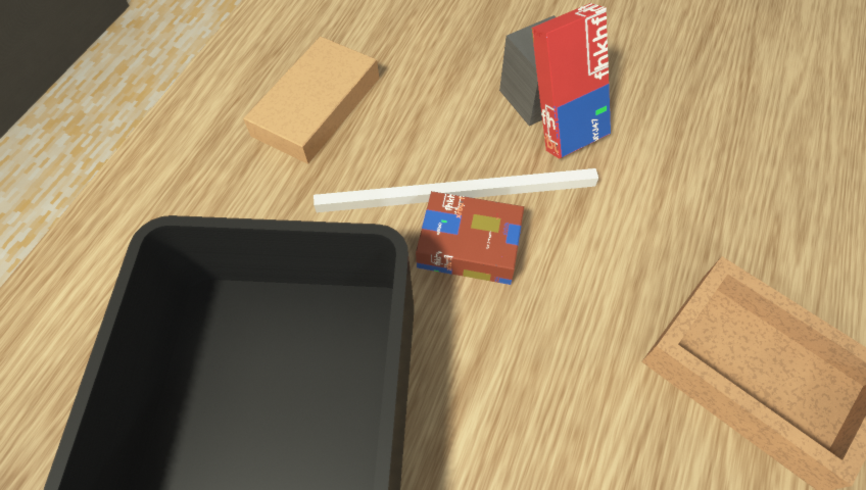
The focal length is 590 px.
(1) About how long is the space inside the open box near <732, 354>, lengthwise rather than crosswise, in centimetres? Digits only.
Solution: 9
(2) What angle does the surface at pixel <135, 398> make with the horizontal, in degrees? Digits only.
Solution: 90
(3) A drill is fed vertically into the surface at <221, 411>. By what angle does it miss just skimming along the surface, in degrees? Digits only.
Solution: 90
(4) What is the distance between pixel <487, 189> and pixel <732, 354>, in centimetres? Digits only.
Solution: 18
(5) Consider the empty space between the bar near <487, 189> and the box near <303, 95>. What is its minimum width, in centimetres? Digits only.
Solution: 3
